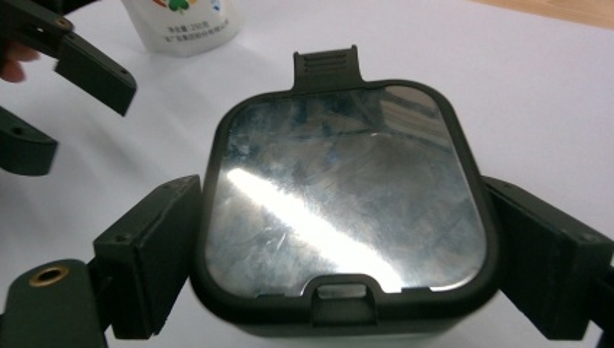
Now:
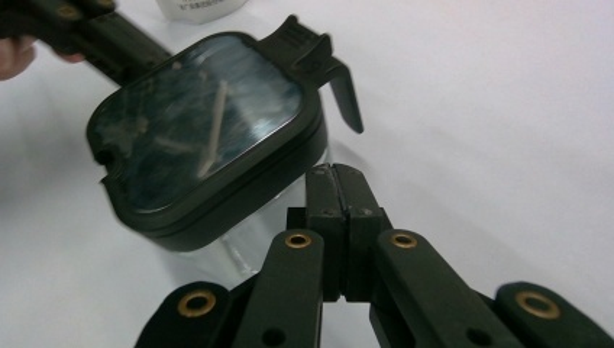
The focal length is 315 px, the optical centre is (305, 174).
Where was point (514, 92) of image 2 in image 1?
[539, 136]
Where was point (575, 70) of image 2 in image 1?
[594, 113]
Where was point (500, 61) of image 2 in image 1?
[517, 103]
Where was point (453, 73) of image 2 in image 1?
[473, 115]
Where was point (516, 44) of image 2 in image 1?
[528, 85]
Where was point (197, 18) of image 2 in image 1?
[184, 50]
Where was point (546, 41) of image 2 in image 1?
[558, 83]
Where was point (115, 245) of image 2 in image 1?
hidden
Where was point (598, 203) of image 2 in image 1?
out of view
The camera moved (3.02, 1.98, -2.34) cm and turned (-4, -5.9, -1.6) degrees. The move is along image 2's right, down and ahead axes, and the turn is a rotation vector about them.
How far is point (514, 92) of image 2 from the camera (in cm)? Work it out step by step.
Same point in image 1: (539, 136)
Lens distortion: small
Corrected for the turn = (539, 136) rotated by (4, 5.9, 1.6) degrees = (598, 117)
Disparity in x = 598 - 514 = 84 px
Pixels from centre = 598 - 305 = 293 px
Depth = (focal length * move right - pixels from centre * move ahead) / disparity = (315 * 3.02 - 293 * (-2.34)) / 84 = (951.3 - (-685.62)) / 84 = 1636.92 / 84 = 19.5 cm
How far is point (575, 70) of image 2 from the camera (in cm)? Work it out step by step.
Same point in image 1: (594, 113)
Lens distortion: small
Corrected for the turn = (594, 113) rotated by (4, 5.9, 1.6) degrees = (668, 91)
Disparity in x = 668 - 575 = 93 px
Pixels from centre = 668 - 305 = 363 px
Depth = (focal length * move right - pixels from centre * move ahead) / disparity = (315 * 3.02 - 363 * (-2.34)) / 93 = (951.3 - (-849.42)) / 93 = 1800.72 / 93 = 19.4 cm
